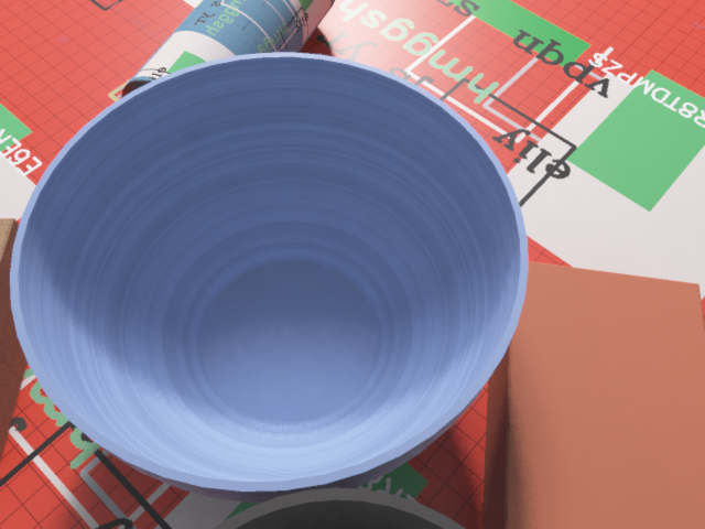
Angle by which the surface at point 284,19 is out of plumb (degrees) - 34 deg
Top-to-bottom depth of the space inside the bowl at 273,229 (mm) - 82 mm
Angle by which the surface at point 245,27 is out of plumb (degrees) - 61 deg
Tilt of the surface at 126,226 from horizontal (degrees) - 67 deg
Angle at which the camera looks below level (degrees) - 59 deg
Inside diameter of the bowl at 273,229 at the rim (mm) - 157 mm
